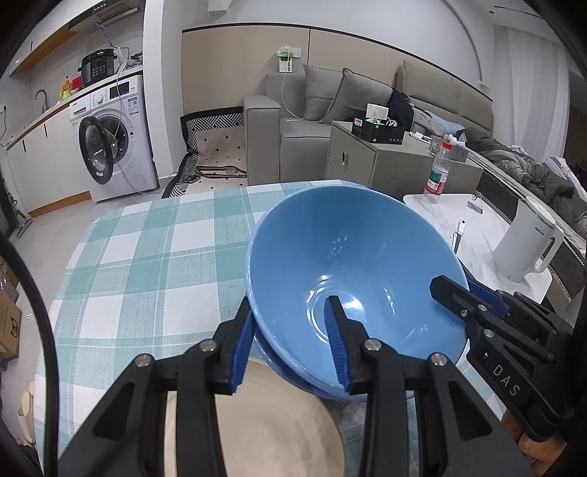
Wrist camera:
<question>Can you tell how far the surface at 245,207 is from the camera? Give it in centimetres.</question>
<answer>43.1 centimetres</answer>
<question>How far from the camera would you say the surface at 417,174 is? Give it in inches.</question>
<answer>29.3 inches</answer>
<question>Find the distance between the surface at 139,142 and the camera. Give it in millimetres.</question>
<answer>1104 millimetres</answer>
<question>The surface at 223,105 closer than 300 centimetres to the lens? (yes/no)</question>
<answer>Yes</answer>
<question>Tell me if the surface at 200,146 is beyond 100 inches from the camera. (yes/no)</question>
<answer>No</answer>
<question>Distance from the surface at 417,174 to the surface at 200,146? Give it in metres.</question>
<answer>1.738 metres</answer>
